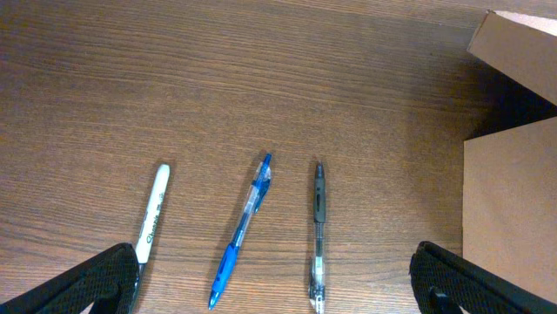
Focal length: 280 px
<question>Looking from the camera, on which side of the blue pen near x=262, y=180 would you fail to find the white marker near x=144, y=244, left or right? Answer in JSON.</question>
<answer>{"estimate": "right"}</answer>
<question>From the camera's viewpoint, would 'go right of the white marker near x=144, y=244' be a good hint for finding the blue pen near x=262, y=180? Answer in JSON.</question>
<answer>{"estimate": "yes"}</answer>
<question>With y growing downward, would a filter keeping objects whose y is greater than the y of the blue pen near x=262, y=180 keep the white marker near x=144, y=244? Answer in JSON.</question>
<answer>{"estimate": "yes"}</answer>
